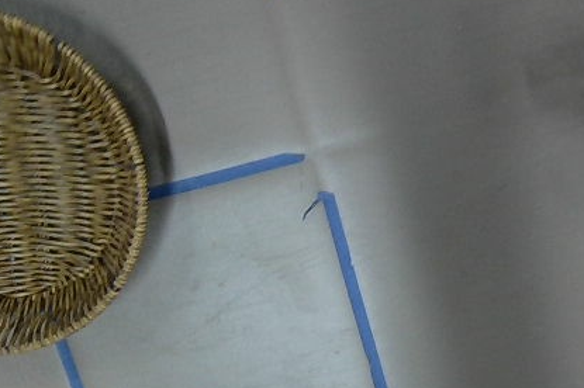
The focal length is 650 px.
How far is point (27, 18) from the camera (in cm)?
47.1
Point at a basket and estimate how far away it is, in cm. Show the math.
Position in the image: (33, 148)
Edges: (36, 27), (36, 347)
Apparent span = 347 − 27 = 320 px
Real span ≈ 22.8 cm
Depth = focal length × real span / apparent span = 650 × 22.8 / 320 = 46.3 cm
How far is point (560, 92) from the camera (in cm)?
47.9
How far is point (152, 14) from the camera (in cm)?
47.1
